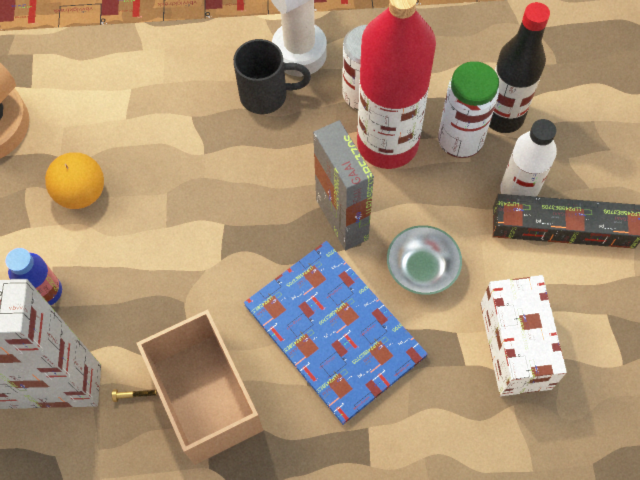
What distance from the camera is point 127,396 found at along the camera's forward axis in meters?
1.11

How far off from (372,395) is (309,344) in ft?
0.34

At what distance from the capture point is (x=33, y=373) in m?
0.97

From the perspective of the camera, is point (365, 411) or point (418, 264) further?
point (418, 264)

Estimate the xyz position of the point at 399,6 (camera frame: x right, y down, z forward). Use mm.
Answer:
(87, -256, 972)

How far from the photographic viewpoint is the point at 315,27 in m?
1.30

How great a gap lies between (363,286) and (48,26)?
1.34 meters

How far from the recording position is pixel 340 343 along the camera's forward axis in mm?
1127

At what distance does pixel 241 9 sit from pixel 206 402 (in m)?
1.29

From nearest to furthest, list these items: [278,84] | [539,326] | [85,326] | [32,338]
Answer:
[32,338], [539,326], [85,326], [278,84]

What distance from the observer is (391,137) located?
1164mm

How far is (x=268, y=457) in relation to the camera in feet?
3.55

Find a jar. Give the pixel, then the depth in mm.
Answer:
(468, 109), 1129 mm

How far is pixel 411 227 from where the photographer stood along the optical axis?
46.28 inches

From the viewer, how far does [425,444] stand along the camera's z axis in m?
1.09

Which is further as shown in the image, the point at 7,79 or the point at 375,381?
the point at 7,79

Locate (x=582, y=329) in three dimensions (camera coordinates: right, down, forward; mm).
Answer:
(338, 115, 1143)

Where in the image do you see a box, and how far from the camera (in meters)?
(522, 336), 1.056 meters

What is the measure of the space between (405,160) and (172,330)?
40.5 centimetres
